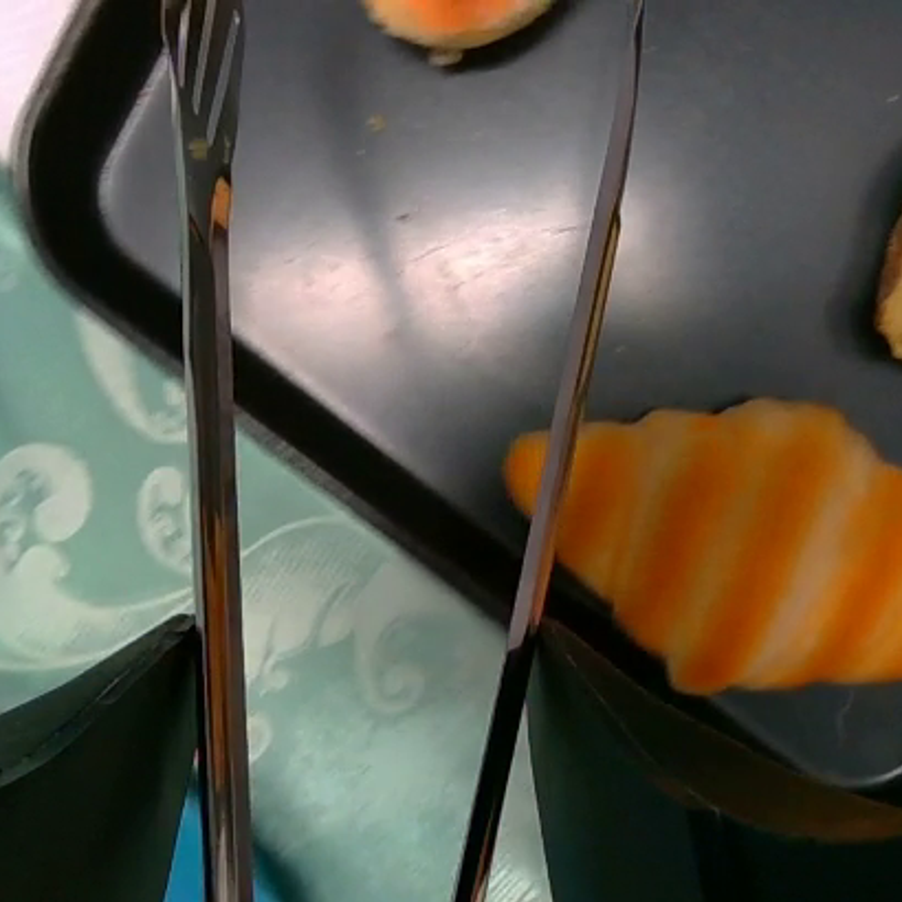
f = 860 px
Query: Determine whether the black tray located at (753, 179) is positioned to the right of the gripper in the frame. True or false?
Result: True.
